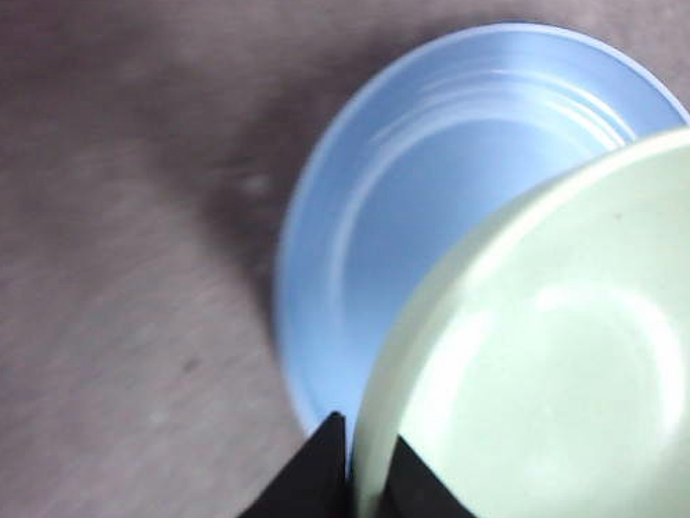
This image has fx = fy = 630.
Find the distance between the surface at 398,406 and the camera.
=> 9.5 cm
Along the viewing direction, how far away is the blue plate at pixel 457,182?
=> 25.4 cm
Which one's nearer, the surface at 75,445 or the surface at 464,154?
=> The surface at 75,445
